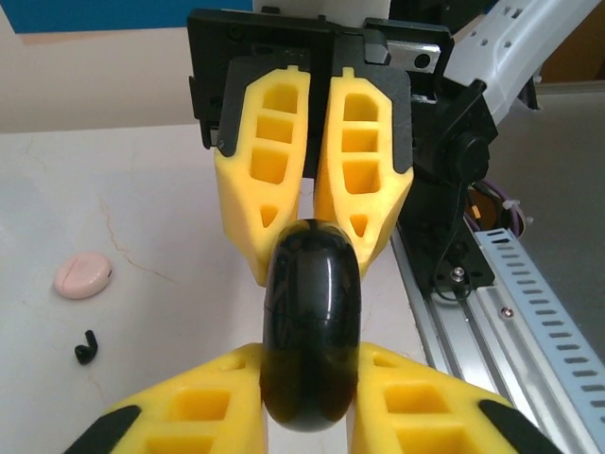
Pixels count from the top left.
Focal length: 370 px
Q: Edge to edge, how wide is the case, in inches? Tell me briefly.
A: About 0.7 inches across.
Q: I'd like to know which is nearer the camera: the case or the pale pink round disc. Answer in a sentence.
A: The case is nearer.
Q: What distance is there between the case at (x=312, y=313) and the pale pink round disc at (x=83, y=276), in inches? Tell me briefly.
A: roughly 13.3 inches
